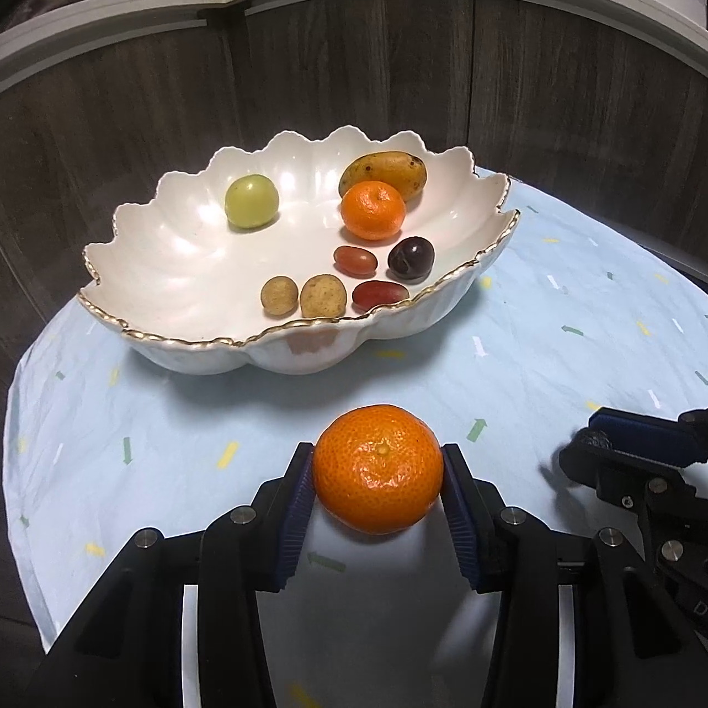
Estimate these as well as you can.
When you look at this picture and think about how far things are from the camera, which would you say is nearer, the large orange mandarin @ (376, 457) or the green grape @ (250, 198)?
That would be the large orange mandarin.
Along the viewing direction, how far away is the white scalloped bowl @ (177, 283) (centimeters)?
Somewhere near 21 centimeters.
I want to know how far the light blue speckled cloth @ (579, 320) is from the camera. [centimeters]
19 centimeters.
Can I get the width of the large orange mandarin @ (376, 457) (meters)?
That'd be about 0.04 meters.
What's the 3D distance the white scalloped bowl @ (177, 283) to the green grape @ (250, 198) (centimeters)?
Roughly 9 centimeters.
